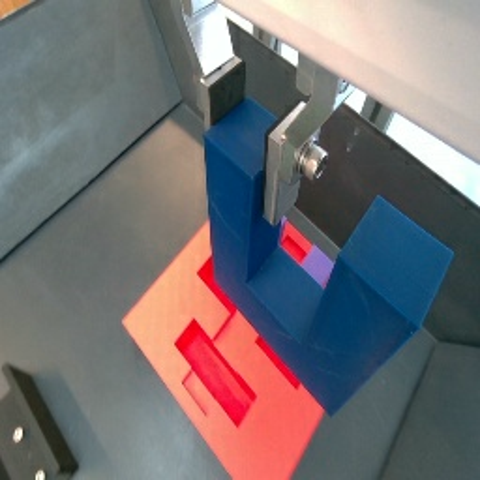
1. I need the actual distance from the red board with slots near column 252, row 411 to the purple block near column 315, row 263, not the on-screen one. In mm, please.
144
